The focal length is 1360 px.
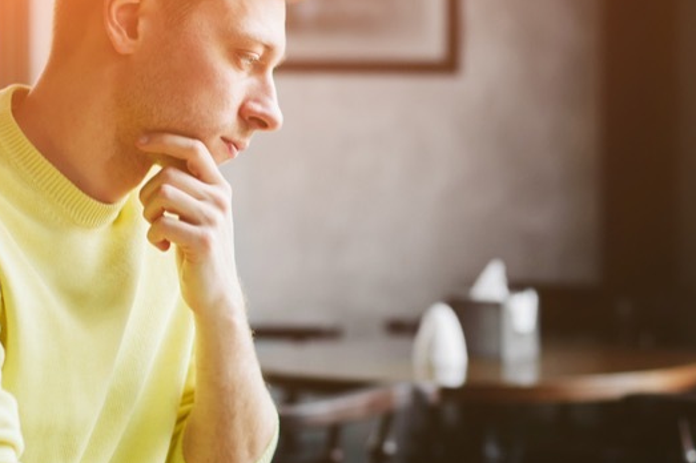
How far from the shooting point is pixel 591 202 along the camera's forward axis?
4.81 m

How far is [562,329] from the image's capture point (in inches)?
182

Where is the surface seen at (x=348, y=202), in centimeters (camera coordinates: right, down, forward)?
(0, -10, 470)

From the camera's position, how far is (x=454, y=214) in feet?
15.6

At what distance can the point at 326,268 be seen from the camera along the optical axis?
4703 millimetres

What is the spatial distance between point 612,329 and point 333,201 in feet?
3.42

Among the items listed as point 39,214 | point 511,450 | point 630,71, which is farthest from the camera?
point 630,71

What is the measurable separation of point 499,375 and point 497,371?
78mm

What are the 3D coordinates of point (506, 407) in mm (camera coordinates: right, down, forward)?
(475, 529, 4072)

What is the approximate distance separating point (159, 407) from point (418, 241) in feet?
10.9

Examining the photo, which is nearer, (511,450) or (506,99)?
(511,450)

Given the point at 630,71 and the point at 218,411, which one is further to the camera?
the point at 630,71

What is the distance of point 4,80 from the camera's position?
4.35 metres

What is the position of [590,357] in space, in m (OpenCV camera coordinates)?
(0.64, 0.33, 3.56)

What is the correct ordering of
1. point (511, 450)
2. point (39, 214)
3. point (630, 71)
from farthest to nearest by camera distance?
point (630, 71), point (511, 450), point (39, 214)

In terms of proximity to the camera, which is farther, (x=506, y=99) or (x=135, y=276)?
(x=506, y=99)

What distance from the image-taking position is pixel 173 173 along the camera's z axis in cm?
133

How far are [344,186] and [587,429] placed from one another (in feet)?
3.86

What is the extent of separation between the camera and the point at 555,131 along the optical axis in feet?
15.7

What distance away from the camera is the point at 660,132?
15.5ft

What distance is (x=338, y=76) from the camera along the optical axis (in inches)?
184

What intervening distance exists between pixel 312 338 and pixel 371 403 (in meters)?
1.71

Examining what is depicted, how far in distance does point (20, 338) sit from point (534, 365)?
2.29 m
